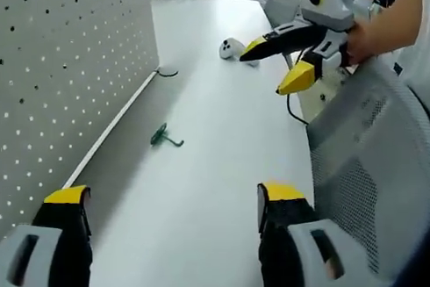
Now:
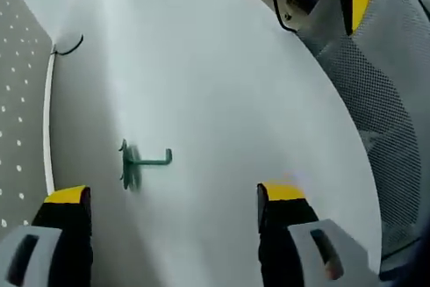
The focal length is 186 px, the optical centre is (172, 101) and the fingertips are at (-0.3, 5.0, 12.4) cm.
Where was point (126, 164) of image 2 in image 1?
[159, 134]
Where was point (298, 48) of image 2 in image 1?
[300, 136]
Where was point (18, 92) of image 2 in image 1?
[115, 81]
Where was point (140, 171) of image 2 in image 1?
[163, 141]
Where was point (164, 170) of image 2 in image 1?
[174, 147]
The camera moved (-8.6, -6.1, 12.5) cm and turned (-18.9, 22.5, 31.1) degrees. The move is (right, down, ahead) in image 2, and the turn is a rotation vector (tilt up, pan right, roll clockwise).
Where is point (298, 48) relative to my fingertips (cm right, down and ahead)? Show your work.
Same point in image 1: (300, 136)
Lens distortion: large, but it mostly cancels out here
With the camera's turn undone = (300, 136) rotated by (18.9, -22.5, -31.1) degrees = (201, 31)
Parallax in x = 201 − 298 = -97 px
Pixels from centre = 201 − 172 = 29 px
Depth = (focal length × move right − pixels from centre × move ahead) ÷ parallax = (186 × (-8.6) − 29 × 12.5) ÷ (-97) = (-1599.6 − 362.5) ÷ (-97) = -1962.1 ÷ (-97) = 20.2 cm
Right of the camera ≈ 17.1 cm
Down from the camera ≈ -7.1 cm
Offset = (right, down, depth) − fingertips = (17.1, -7.1, 20.2) − (-0.3, 5.0, 12.4) = (17.4, -12.1, 7.8) cm
If I closed now, would that point be between the fingertips? no
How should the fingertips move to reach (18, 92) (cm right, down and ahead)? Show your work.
Same point in image 1: (115, 81)
Lens distortion: too large to triangulate
Estimated depth ≈ 15.2 cm
Right of the camera ≈ -16.9 cm
Down from the camera ≈ -0.9 cm
Offset = (right, down, depth) − fingertips = (-16.9, -0.9, 15.2) − (-0.3, 5.0, 12.4) = (-16.6, -5.9, 2.8) cm
If I closed now, would that point be between the fingertips? no
